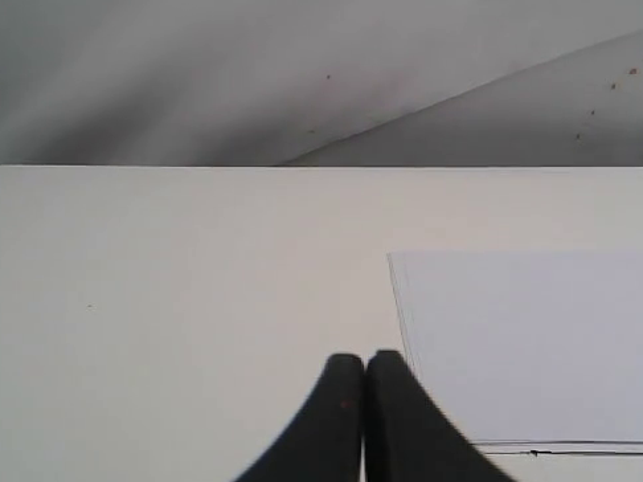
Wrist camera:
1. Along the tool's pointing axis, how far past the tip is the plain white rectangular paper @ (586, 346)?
30.1 centimeters
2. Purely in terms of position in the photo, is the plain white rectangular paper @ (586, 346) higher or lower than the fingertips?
Higher
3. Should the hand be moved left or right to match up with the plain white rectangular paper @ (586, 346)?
Right
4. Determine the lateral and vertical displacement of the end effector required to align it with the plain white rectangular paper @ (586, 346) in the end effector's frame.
15.6 centimeters right, 14.9 centimeters down
